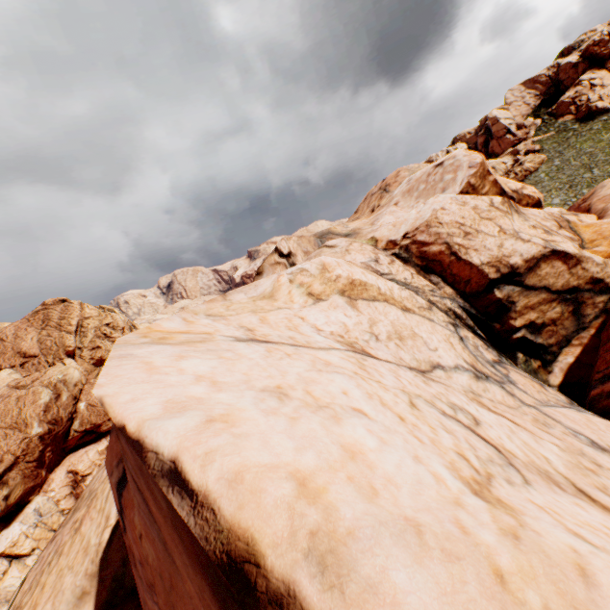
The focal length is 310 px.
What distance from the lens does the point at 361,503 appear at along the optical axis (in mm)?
2288

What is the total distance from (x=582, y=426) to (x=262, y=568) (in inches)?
365

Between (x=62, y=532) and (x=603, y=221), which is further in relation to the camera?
(x=603, y=221)

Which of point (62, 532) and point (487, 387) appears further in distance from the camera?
point (62, 532)

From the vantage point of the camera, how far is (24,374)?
50.4 meters

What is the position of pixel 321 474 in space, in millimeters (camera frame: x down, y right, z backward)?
(1332, 133, -2410)

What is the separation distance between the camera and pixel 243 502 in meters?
2.12

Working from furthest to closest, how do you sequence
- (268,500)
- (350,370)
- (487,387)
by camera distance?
(487,387)
(350,370)
(268,500)

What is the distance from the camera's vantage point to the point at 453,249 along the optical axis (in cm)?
1290

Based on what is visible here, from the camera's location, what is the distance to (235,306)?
7.39 meters

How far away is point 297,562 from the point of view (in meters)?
1.88

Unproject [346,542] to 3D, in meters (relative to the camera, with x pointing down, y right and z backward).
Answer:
(1.52, 0.27, -1.96)

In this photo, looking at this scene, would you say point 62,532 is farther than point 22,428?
No

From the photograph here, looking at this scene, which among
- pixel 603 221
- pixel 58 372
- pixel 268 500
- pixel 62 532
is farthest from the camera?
pixel 58 372

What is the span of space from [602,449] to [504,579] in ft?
22.7

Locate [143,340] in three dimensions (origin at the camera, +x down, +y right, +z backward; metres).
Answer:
(0.53, -2.43, -4.64)

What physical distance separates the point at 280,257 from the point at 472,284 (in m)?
10.5

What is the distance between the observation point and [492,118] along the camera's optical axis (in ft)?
225

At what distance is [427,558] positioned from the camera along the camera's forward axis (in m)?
2.08

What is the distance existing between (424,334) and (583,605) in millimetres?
7402

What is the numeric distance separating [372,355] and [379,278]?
4.97 metres

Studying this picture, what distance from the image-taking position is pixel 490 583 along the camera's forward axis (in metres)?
2.10

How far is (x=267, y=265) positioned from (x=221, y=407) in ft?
52.7
